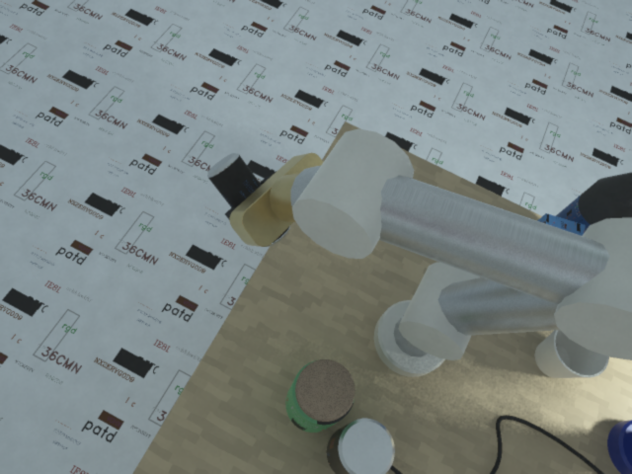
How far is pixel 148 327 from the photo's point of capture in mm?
1534

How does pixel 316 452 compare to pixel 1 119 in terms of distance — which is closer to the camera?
pixel 316 452

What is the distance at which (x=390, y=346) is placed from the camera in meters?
0.79

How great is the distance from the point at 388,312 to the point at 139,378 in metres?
0.94

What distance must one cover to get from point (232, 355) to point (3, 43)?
5.791ft

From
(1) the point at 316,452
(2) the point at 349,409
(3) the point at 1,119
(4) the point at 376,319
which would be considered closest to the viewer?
(2) the point at 349,409

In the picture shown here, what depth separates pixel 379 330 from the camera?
805 millimetres

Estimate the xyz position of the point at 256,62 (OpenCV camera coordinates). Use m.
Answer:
(-0.236, -0.687, 2.027)

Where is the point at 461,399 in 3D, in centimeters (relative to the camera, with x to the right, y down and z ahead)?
(22.9, 25.5, 80.8)

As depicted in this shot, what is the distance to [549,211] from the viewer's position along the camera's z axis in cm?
190.3

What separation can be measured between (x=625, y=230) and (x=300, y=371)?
408 millimetres

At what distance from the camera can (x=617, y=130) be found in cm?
212.2

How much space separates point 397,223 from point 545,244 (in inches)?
5.21

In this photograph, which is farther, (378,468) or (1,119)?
(1,119)

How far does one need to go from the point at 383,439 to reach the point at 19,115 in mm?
1728

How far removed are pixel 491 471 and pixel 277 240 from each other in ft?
1.53

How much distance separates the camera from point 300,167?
0.64 metres

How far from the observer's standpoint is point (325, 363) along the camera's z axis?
66.4 cm

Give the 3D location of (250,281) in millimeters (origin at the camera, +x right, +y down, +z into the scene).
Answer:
(-108, 74, 846)

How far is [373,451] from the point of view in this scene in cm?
65.4

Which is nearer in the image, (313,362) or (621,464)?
(313,362)

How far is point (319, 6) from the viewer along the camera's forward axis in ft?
7.24

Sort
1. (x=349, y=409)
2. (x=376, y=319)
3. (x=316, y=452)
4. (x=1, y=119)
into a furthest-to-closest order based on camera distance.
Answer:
(x=1, y=119) → (x=376, y=319) → (x=316, y=452) → (x=349, y=409)
